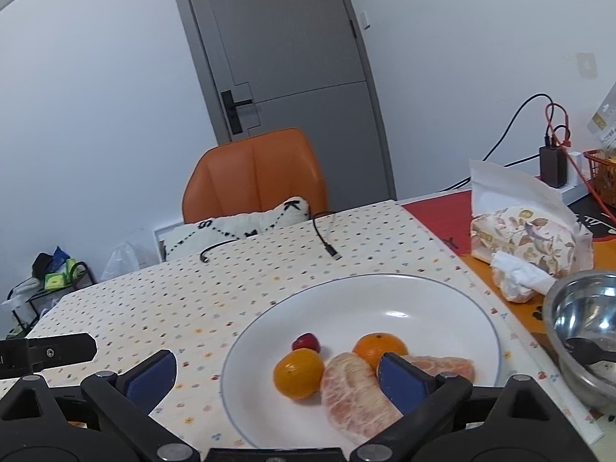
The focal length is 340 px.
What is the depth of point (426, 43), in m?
0.937
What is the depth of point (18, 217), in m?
1.693
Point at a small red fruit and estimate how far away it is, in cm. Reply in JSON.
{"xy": [307, 341], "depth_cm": 27.5}
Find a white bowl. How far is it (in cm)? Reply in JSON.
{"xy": [434, 319], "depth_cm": 26.2}
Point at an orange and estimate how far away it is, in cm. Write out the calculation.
Position in the image: (297, 374)
Edge pixels: (276, 388), (322, 360)
Size in pixels = √((322 − 276)² + (388 − 360)²) = 54 px
Physical size ≈ 3.8 cm
Depth = focal length × physical size ÷ size in pixels = 340 × 3.8 ÷ 54 = 23.9 cm
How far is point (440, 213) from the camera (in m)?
0.504
